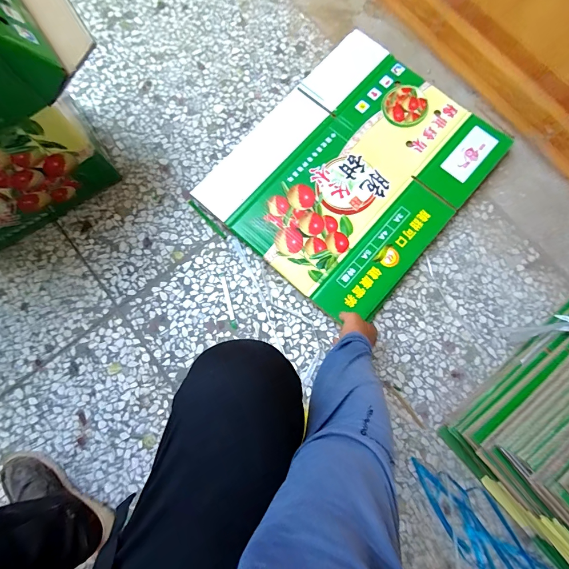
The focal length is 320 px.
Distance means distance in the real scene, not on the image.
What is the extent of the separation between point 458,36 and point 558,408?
836 millimetres

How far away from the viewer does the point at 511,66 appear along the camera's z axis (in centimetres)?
74.4

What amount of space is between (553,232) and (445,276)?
286mm

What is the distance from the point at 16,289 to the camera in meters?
0.740

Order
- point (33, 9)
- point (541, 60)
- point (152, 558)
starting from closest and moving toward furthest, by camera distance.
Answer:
point (152, 558), point (33, 9), point (541, 60)

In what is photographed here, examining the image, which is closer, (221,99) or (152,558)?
(152,558)

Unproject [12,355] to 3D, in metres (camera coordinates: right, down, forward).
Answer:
(-0.600, 0.157, 0.714)

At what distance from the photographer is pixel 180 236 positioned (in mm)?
767

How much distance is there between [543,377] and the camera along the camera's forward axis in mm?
566

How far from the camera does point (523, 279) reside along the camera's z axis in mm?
755

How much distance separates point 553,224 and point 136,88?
3.545 ft

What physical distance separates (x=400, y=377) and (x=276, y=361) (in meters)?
0.472

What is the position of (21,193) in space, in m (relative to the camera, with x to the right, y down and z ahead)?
(-0.529, -0.183, 0.652)

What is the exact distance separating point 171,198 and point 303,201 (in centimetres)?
32.0

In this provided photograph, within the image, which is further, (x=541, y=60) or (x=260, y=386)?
(x=541, y=60)

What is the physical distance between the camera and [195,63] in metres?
0.833

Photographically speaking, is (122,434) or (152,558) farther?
(122,434)

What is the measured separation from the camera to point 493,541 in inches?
25.77

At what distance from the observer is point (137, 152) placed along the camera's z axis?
0.791m

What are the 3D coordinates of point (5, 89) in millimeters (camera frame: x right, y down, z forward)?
(-414, -289, 480)

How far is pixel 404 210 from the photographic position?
75.1 centimetres

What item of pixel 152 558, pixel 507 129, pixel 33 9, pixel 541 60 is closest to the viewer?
pixel 152 558

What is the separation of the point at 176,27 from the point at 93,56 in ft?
0.731
